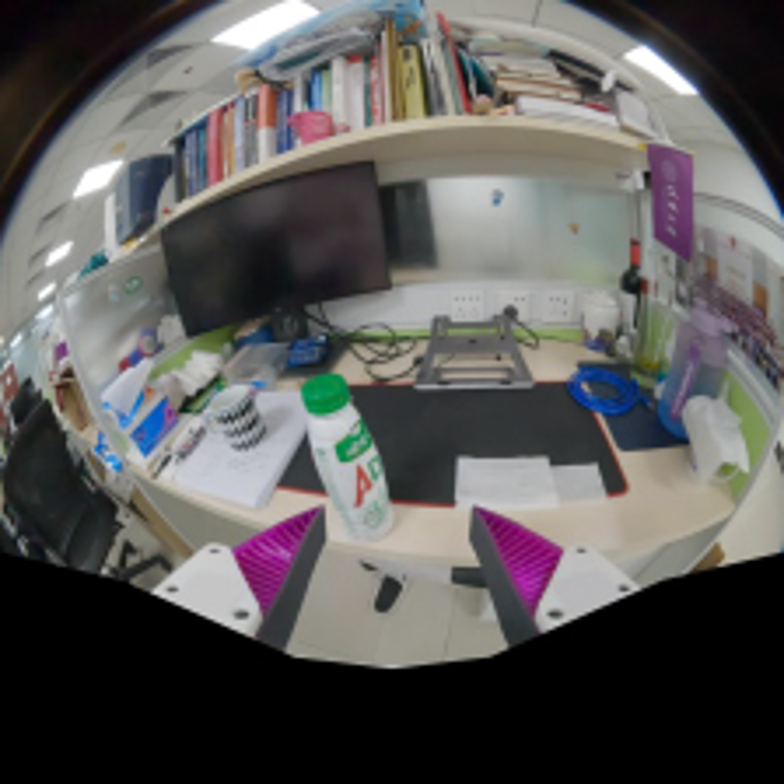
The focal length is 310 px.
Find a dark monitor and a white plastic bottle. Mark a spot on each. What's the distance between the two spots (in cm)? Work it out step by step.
Dark monitor: at (313, 239), depth: about 60.7 cm
White plastic bottle: at (348, 460), depth: about 24.6 cm
Offset across the image: about 41.8 cm
Depth offset = 60.7 - 24.6 = 36.1 cm
Distance = sqrt(offset across the image^2 + depth offset^2) = sqrt(41.8^2 + 36.1^2) = 55.2 cm
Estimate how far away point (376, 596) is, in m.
1.04
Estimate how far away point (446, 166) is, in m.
0.56
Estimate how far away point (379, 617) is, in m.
0.99
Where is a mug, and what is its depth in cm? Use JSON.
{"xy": [232, 411], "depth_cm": 43.0}
